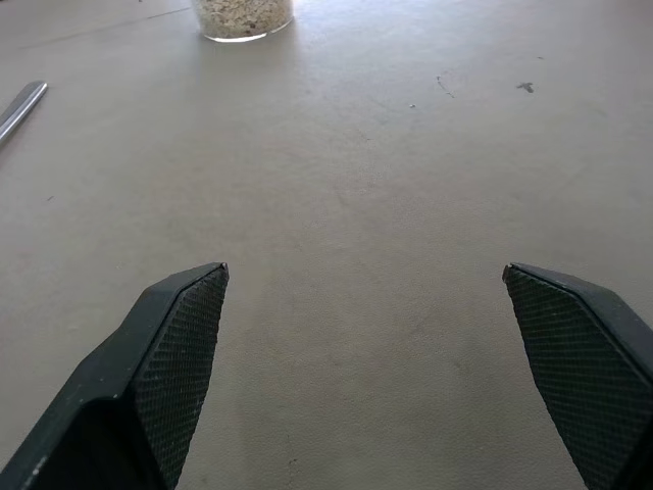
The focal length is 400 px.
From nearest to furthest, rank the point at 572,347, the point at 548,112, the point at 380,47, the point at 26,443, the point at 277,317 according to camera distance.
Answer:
the point at 26,443
the point at 572,347
the point at 277,317
the point at 548,112
the point at 380,47

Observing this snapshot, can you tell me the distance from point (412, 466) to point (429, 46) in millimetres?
222

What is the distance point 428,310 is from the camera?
0.414 feet

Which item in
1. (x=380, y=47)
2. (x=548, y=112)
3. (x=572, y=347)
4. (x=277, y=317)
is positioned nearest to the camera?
(x=572, y=347)

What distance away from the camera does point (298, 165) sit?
17.7 centimetres

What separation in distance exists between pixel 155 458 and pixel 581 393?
72 millimetres

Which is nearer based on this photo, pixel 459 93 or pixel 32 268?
pixel 32 268

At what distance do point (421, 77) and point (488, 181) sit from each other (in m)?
0.086

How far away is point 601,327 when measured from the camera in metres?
0.067

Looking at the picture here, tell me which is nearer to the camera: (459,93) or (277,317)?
(277,317)

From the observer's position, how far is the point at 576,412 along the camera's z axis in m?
0.072

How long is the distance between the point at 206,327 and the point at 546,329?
0.071 meters

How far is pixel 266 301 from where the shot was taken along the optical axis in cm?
13.4

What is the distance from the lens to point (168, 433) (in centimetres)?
6.6

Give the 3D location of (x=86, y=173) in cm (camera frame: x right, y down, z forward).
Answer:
(-11.2, -3.4, 18.6)

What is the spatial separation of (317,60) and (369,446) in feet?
0.694

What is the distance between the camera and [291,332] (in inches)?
4.96

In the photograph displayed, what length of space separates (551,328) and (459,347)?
0.038 metres

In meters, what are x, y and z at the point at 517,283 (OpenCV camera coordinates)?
(0.046, 0.009, 0.098)

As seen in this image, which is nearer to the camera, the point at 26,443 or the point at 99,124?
the point at 26,443

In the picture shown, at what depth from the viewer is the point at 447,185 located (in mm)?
160

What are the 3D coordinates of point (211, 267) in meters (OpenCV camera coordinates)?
(-0.027, 0.005, 0.093)

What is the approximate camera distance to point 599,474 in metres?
0.067
